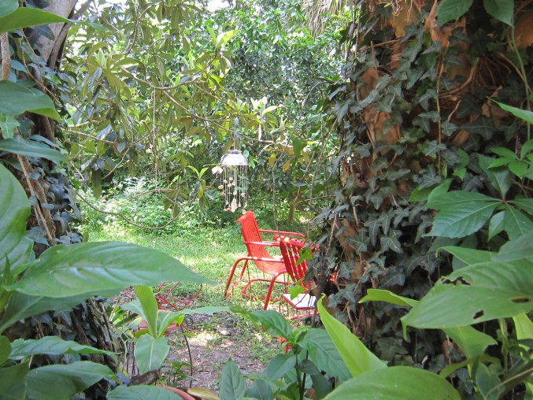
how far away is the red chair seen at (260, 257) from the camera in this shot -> roughly 4.20 metres
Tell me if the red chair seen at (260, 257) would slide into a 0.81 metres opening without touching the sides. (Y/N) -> Y
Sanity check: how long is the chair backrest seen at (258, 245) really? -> roughly 0.53 metres
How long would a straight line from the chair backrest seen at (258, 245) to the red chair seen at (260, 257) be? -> roughly 0.13 metres
